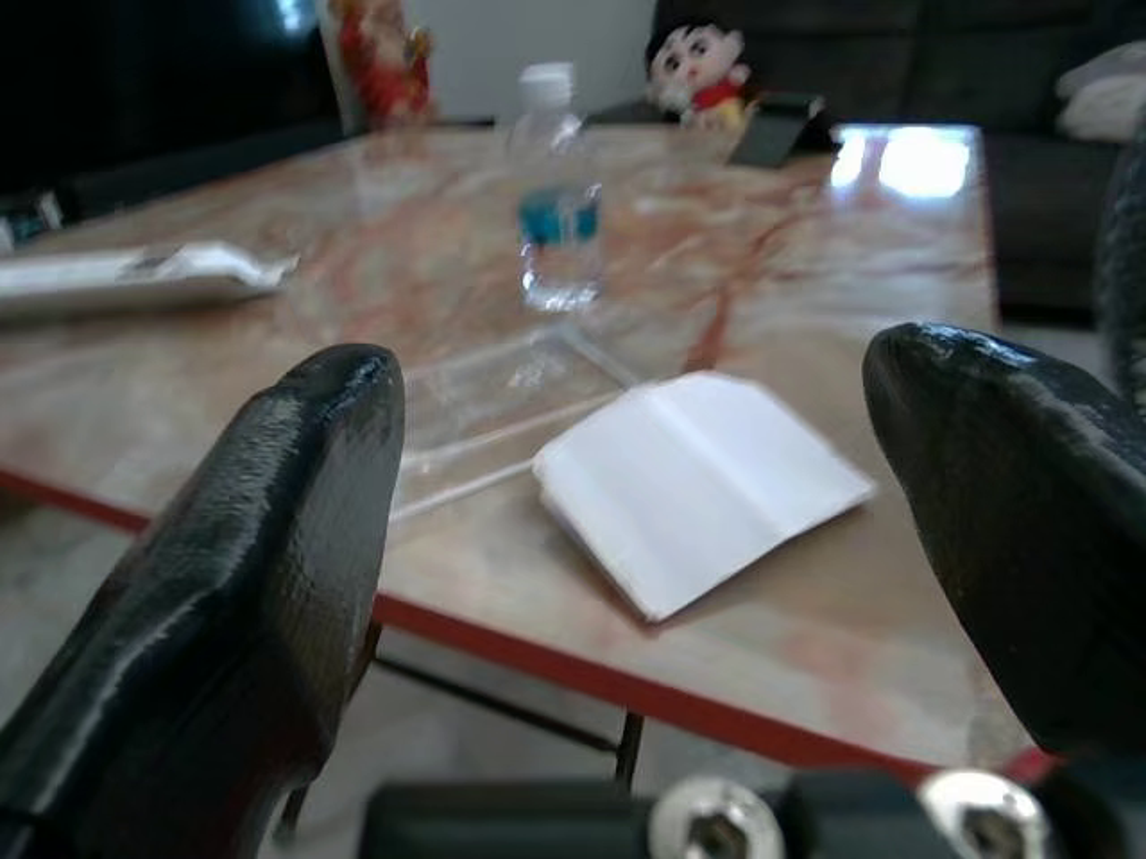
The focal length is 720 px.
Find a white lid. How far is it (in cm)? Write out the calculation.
Location: (547, 85)
Endpoints: (520, 85), (573, 85)
Apparent span = 573 - 520 = 53 px
True span: about 3.0 cm
Distance = focal length * true span / apparent span = 720 * 3.0 / 53 = 40.8 cm
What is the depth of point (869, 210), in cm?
57.8
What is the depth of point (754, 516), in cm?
26.1
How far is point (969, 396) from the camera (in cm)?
7.5
